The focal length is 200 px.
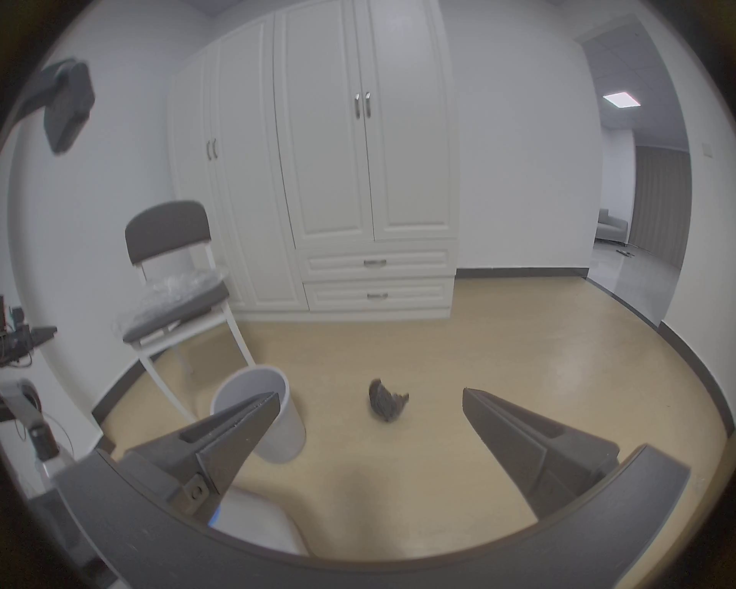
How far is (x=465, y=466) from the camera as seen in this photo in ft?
1.37

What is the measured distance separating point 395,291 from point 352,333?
31.6 cm

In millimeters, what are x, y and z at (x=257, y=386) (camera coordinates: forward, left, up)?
(540, 345, -283)

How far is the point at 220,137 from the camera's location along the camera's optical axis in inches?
27.29

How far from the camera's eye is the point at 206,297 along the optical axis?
1.727ft

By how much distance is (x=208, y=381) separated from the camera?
748 millimetres

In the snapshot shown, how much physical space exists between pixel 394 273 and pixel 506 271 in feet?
3.71

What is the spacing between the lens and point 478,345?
85.6cm

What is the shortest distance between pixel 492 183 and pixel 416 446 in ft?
5.23

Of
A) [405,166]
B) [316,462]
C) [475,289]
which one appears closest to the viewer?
[316,462]

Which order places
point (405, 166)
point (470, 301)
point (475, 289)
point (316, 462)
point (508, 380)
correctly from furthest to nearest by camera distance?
1. point (475, 289)
2. point (470, 301)
3. point (405, 166)
4. point (508, 380)
5. point (316, 462)

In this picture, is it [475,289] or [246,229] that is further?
[475,289]

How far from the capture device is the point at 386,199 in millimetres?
819

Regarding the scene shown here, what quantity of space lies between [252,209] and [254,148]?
30.6 cm

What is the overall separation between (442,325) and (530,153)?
142.5 centimetres

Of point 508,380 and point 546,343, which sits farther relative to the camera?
point 546,343

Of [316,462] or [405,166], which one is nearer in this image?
[316,462]

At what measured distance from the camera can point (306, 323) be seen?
3.826 ft

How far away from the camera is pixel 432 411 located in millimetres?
603

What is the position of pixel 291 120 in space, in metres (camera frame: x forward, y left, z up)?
(0.669, 0.338, 0.775)

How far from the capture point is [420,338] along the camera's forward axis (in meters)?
0.95

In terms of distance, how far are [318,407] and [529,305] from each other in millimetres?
1354

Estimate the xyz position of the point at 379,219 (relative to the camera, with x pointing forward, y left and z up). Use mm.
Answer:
(864, -50, 340)
